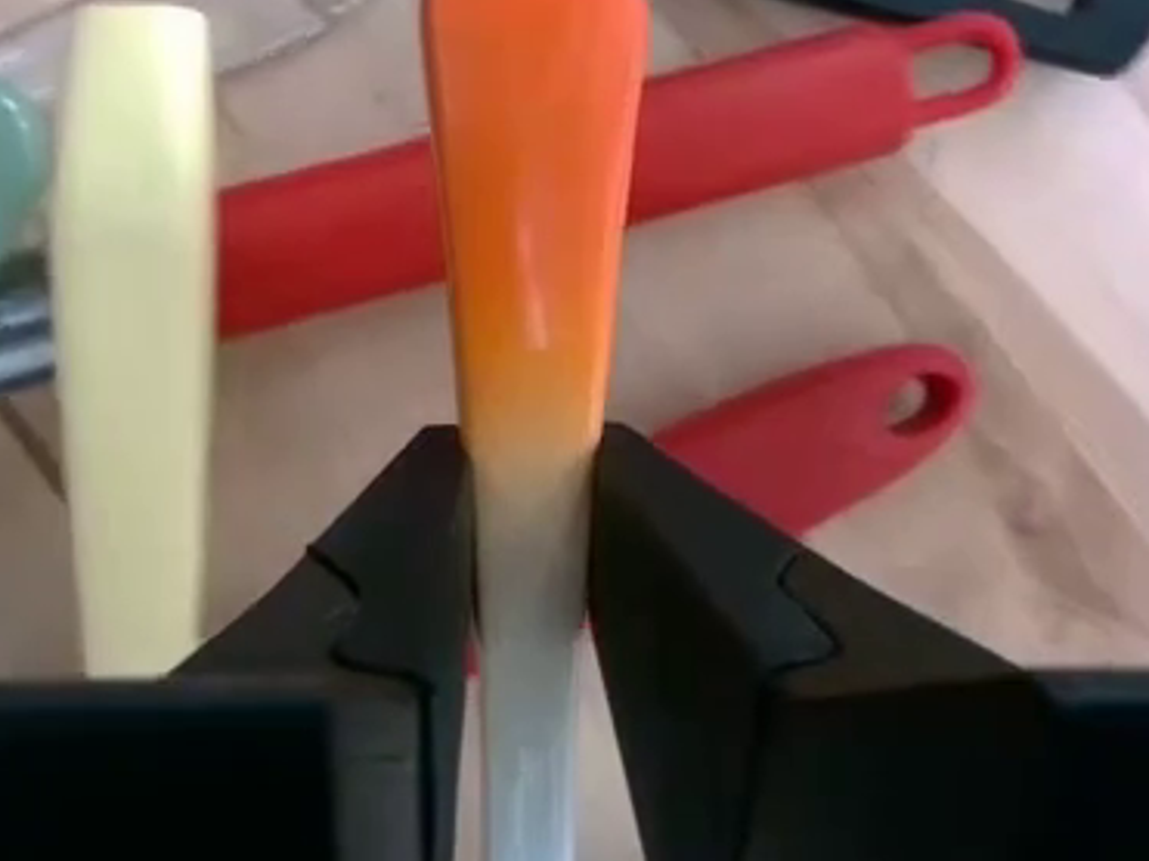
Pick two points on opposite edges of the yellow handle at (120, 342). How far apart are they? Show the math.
Real size ≈ 1.8 cm
Edge pixels: (57, 342), (212, 342)
Apparent size = 212 - 57 = 155 px
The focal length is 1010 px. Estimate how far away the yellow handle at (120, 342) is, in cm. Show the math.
Depth = focal length × real size / apparent size = 1010 × 1.8 / 155 = 11.7 cm
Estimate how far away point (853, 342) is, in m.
0.16
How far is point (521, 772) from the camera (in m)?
0.10
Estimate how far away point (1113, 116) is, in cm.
16.5
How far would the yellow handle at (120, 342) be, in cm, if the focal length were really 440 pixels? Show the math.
Depth = focal length × real size / apparent size = 440 × 1.8 / 155 = 5.1 cm
